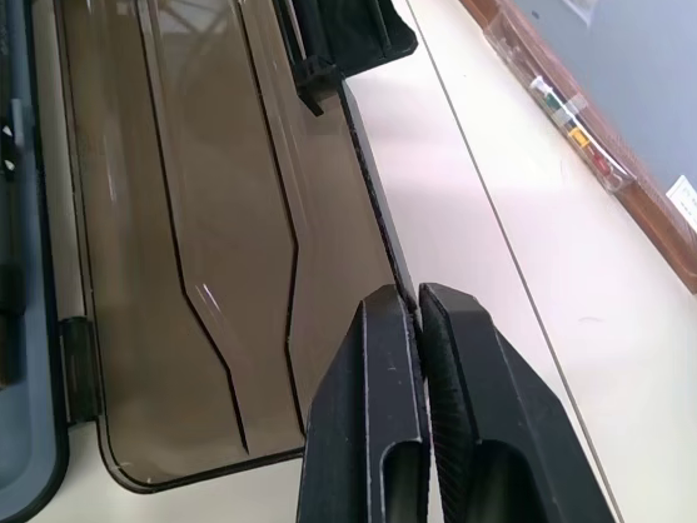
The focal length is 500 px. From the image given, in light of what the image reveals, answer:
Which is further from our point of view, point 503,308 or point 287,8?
point 503,308

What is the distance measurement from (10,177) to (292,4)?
83 millimetres

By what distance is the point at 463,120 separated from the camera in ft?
0.845

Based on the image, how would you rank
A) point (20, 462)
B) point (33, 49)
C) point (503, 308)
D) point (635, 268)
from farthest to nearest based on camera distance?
1. point (635, 268)
2. point (503, 308)
3. point (33, 49)
4. point (20, 462)

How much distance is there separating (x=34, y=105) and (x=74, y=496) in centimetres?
10.3

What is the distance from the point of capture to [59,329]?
120mm

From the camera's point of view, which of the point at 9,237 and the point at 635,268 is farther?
the point at 635,268

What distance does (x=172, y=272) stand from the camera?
0.129 metres

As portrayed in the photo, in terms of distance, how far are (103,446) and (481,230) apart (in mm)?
177

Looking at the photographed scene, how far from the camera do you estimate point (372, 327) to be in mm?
78

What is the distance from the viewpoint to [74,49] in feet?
0.471

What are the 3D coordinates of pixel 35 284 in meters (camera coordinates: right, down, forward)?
(-0.076, 0.006, 0.118)

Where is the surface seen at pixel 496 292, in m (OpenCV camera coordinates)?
(0.065, 0.014, 0.218)

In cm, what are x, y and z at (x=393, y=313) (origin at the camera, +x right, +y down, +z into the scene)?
(0.7, 0.9, 8.2)

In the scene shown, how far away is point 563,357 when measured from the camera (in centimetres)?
22.1

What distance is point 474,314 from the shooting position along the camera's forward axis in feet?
0.262

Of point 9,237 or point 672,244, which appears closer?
point 9,237

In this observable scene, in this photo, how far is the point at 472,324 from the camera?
77mm

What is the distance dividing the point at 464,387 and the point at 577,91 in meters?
0.271

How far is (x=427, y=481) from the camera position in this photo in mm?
62

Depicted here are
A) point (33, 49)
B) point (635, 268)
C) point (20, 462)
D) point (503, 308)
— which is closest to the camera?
point (20, 462)
